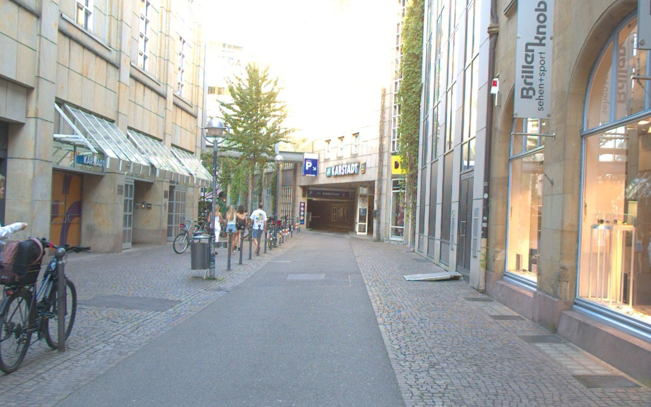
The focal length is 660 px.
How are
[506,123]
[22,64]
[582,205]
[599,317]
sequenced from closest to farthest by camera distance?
[599,317] → [582,205] → [506,123] → [22,64]

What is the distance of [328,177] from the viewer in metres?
44.3

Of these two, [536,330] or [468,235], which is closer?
[536,330]

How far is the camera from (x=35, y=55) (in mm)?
15089

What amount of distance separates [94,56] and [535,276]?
13.3 metres

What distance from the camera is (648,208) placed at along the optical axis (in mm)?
7410

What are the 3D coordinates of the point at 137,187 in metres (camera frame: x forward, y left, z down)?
(25.66, 7.27, -0.58)

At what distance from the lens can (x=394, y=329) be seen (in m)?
8.62

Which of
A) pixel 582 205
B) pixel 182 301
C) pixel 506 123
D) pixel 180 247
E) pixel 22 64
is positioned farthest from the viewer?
pixel 180 247

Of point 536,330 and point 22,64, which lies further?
point 22,64

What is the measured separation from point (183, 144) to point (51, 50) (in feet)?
42.6

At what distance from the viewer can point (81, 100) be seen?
1771 centimetres

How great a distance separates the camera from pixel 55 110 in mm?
16219

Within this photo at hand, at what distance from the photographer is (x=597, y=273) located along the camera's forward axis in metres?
8.57

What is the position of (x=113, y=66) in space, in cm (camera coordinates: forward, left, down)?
(1993, 634, -391)

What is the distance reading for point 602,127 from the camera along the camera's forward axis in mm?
8040

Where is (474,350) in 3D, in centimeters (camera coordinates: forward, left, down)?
(733, -166, 156)

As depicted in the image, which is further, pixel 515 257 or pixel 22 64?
pixel 22 64

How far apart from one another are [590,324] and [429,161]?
50.0 ft

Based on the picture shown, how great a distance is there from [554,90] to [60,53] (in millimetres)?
12228

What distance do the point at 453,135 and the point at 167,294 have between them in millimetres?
9477

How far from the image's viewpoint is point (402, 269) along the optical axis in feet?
58.4

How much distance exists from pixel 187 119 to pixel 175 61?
3.30 meters
